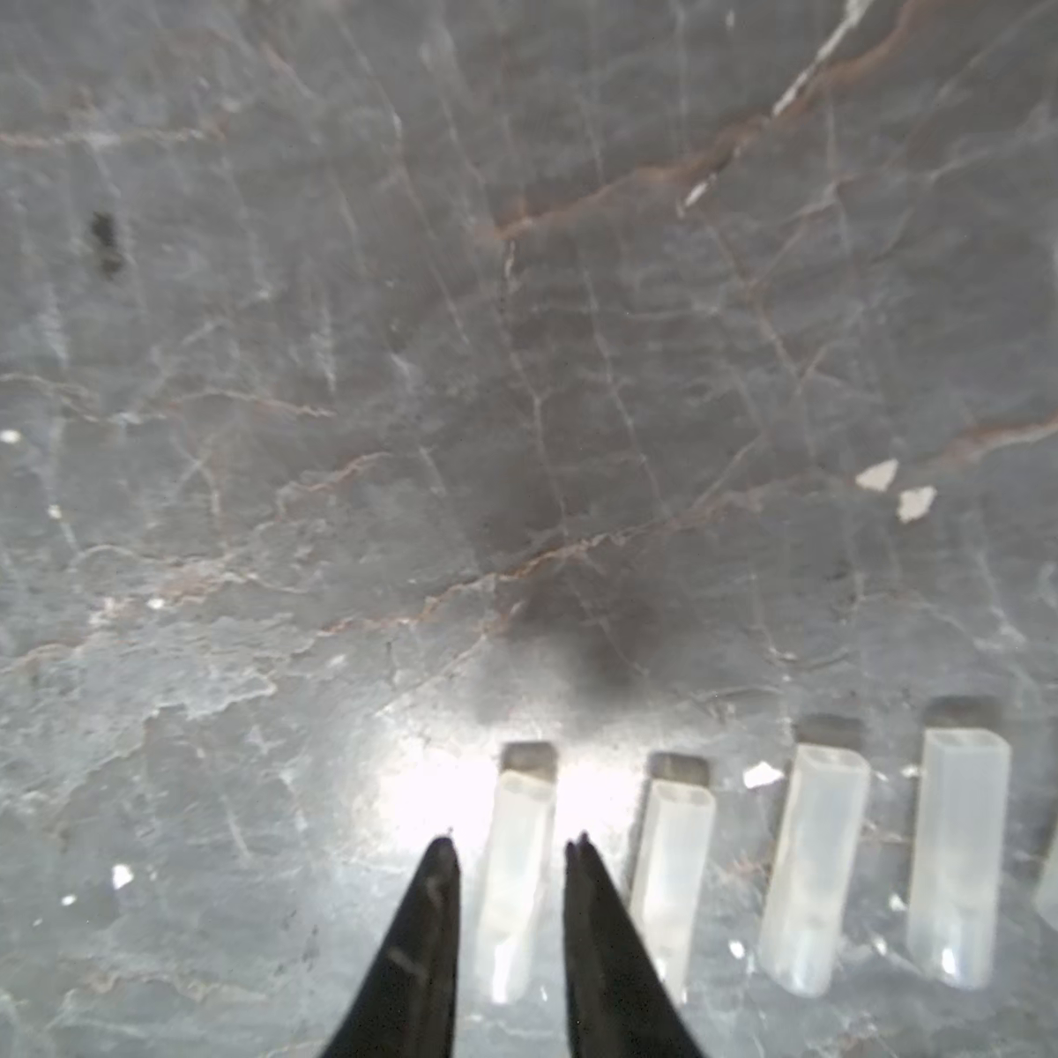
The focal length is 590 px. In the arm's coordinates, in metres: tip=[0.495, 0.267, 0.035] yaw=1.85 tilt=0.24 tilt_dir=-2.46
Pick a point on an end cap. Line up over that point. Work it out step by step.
End cap: pixel (520, 880)
Spot straight below the gripper: (531, 786)
Gap right in the image ≈ -0.002 m
Gap up in the image ≈ -0.021 m
Image right, in the arm's axes = (cos(yaw), sin(yaw)) = (cos(1.85), sin(1.85)) = (-0.276, 0.961)
Image up, in the arm's axes = (-sin(yaw), cos(yaw)) = (-0.961, -0.276)
Move = gap right × image right + gap up × image up = -0.002 × (-0.276, 0.961) + (-0.021) × (-0.961, -0.276) = (0.021, 0.004) m
Target = tip + move = (0.495, 0.267) + (0.021, 0.004) = (0.516, 0.271) m
Distance to move = √(0.021² + 0.004²) = 0.021 m
Lined up already (within 0.02 m)? 0.021 ≥ 0.02, so no
